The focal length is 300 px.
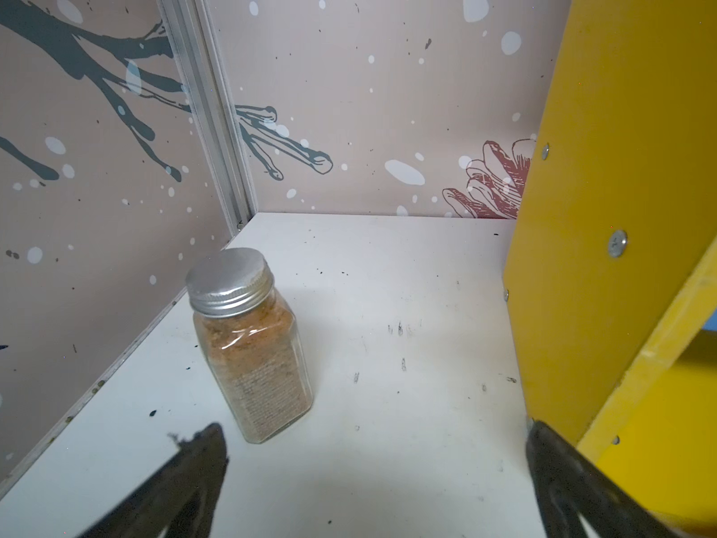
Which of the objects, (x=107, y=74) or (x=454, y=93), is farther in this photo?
(x=454, y=93)

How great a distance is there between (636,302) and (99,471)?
1.006 feet

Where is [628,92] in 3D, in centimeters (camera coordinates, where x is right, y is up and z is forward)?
(11.6, 7.1, 12.2)

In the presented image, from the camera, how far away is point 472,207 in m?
0.47

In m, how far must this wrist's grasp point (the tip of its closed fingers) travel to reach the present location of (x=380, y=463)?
0.12

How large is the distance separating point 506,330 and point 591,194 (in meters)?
0.15

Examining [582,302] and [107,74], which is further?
[107,74]

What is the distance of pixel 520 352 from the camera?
0.778 ft

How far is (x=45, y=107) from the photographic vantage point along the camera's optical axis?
0.867ft

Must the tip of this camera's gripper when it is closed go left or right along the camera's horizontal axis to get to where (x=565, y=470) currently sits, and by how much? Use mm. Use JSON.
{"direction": "right", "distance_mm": 48}

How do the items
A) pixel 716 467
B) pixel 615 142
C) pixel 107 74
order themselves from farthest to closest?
pixel 107 74 → pixel 716 467 → pixel 615 142

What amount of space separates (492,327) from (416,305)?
0.07 meters

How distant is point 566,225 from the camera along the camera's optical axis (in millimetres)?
171

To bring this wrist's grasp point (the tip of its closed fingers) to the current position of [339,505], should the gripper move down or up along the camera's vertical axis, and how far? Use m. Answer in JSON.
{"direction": "down", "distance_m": 0.079}

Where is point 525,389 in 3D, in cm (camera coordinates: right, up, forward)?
(12.4, -8.3, 21.8)

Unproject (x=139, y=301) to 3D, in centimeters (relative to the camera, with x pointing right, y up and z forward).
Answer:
(-25.0, -3.4, 36.2)

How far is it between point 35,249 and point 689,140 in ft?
1.35

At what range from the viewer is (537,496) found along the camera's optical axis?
87 mm

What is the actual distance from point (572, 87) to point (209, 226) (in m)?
0.46

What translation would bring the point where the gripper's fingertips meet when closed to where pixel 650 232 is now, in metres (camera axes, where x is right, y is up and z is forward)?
(0.103, 0.061, 0.010)

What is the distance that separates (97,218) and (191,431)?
22.6 centimetres

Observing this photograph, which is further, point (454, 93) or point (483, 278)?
point (454, 93)

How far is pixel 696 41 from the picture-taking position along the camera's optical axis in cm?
9.0

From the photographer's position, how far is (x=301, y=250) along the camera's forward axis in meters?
0.39

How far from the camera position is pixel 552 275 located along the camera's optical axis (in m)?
0.19

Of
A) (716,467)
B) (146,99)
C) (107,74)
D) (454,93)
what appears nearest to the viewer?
(716,467)

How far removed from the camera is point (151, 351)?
0.28 meters
